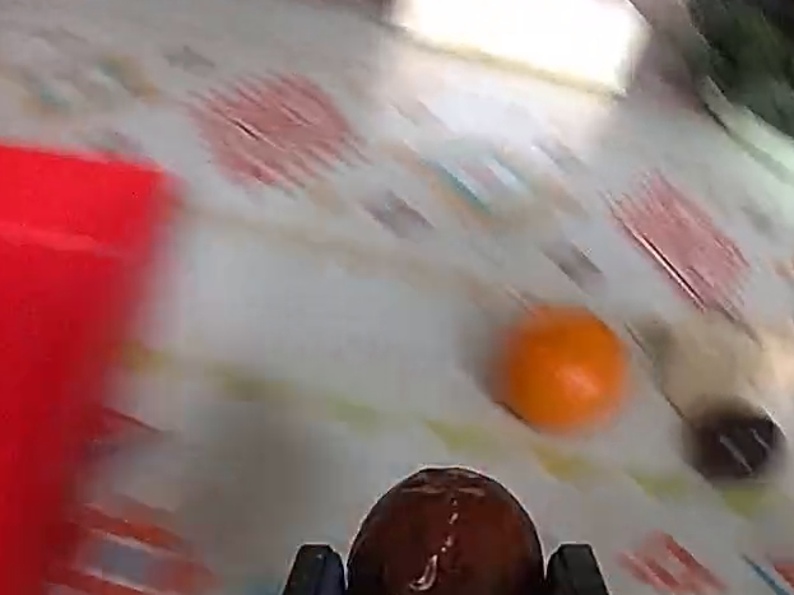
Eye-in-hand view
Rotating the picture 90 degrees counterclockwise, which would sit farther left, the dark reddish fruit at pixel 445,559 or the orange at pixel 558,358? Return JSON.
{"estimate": "the orange"}
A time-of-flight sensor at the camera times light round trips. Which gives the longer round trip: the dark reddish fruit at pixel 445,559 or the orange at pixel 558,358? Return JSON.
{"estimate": "the orange"}
